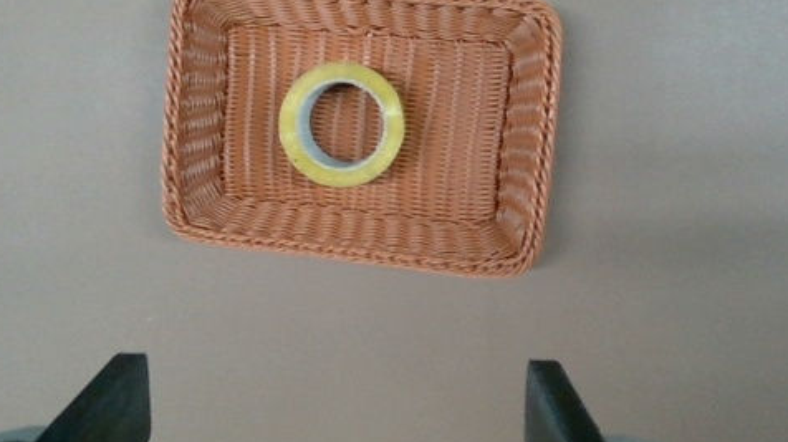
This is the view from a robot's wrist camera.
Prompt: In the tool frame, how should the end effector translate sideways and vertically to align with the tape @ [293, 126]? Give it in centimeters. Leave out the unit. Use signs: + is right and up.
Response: [-6.9, 4.8]

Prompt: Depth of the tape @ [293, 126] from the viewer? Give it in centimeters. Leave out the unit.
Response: 59.4

